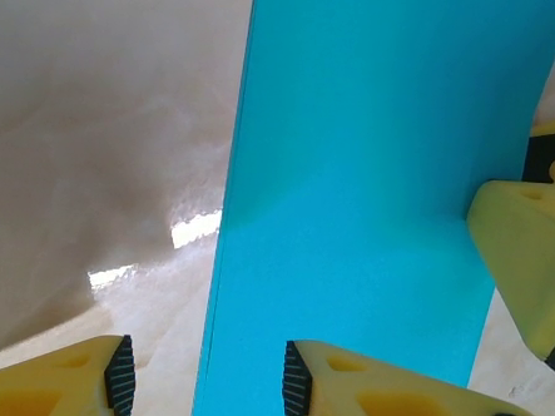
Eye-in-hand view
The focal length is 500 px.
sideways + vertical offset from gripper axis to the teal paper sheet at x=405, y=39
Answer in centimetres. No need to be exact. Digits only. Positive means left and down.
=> [-5, -5]
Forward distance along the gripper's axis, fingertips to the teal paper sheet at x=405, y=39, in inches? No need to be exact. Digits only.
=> 2
